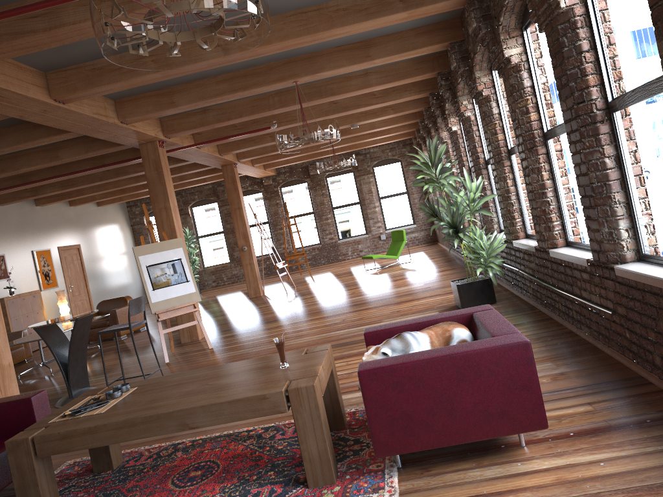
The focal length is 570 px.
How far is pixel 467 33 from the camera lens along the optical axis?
21.5 ft

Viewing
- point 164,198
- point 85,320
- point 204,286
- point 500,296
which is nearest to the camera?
point 85,320

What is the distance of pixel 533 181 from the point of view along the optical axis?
5291mm

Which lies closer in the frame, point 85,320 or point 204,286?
point 85,320

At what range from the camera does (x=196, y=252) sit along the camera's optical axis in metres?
17.8

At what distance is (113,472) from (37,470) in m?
0.77

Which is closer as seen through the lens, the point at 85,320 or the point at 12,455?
the point at 12,455

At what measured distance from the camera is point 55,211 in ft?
46.7

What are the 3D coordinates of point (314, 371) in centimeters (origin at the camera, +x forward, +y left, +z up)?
(321, 9, -84)

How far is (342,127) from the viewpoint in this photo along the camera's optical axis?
11.4 metres

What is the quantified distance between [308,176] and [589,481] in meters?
15.5

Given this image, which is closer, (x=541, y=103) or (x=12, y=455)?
(x=12, y=455)

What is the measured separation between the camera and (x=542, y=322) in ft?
17.8

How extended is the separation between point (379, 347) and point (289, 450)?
0.91 m

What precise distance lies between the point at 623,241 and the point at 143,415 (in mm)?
3107

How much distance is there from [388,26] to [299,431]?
4954 millimetres

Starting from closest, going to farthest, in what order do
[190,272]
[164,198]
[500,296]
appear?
[500,296], [190,272], [164,198]

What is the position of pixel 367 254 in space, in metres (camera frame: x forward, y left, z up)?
(17.62, -1.10, -1.00)

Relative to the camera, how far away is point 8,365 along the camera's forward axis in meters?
4.48

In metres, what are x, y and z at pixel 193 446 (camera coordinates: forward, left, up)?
(3.99, 0.96, -1.56)

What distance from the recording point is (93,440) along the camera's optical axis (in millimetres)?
3084

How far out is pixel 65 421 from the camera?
130 inches

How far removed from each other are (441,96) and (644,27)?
6670 millimetres
